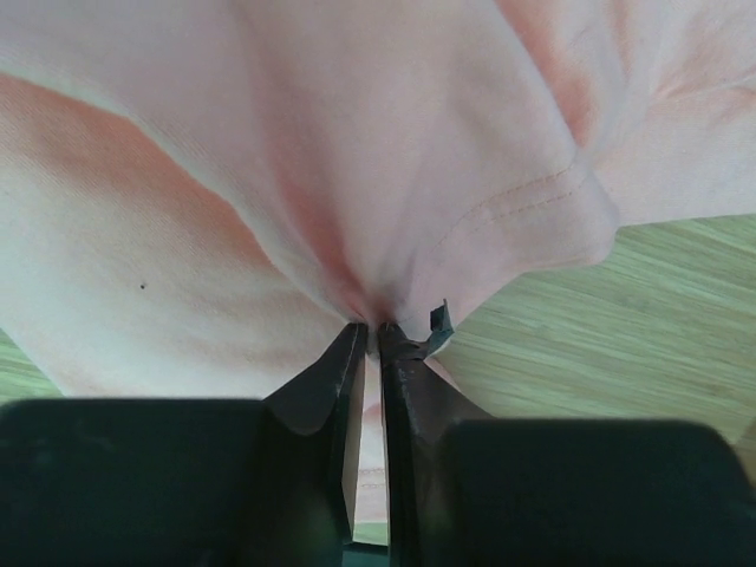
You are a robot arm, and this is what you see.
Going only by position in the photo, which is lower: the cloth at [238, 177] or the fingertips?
The fingertips.

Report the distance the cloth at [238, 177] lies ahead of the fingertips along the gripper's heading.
2.4 centimeters.

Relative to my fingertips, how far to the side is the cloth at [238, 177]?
Left: 3.7 centimeters.

